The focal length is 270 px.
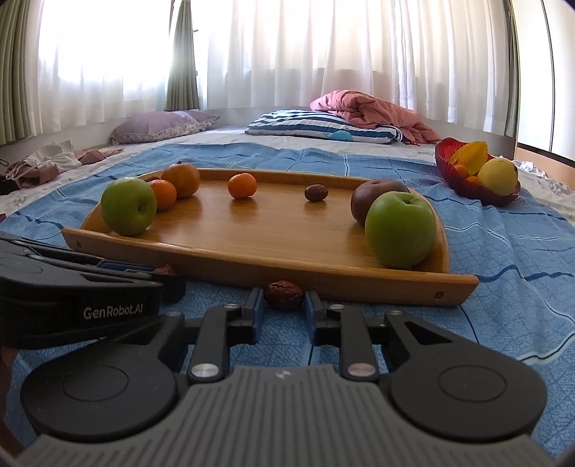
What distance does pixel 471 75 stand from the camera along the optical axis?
1.218m

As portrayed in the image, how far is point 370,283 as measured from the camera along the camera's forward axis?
0.168 meters

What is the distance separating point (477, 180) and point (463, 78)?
4.725ft

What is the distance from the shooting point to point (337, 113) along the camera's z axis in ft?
3.821

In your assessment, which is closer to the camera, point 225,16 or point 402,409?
point 402,409

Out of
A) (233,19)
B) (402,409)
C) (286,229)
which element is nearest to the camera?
(402,409)

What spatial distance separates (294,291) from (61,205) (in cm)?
42.7

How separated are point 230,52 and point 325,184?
1.632 meters

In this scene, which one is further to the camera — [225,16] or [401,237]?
[225,16]

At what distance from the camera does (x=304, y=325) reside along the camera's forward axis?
156mm

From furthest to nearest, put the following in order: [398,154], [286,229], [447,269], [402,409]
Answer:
[398,154] > [286,229] > [447,269] > [402,409]

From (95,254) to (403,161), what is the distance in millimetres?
636

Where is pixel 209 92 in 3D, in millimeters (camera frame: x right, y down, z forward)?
(-532, -964, 1663)

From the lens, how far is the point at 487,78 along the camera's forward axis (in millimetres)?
1182

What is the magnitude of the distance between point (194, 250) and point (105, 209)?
4.66 inches

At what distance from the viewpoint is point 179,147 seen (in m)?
0.690

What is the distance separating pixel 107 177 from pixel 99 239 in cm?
35.6

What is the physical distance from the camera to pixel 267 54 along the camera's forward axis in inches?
58.77

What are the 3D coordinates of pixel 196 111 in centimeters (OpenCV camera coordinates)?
(-59.3, -78.5, 160.2)

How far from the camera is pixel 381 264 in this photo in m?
0.210

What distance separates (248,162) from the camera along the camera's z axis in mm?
536

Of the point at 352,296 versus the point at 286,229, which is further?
the point at 286,229

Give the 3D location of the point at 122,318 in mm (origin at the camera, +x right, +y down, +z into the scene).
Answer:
(-60, 33, 82)
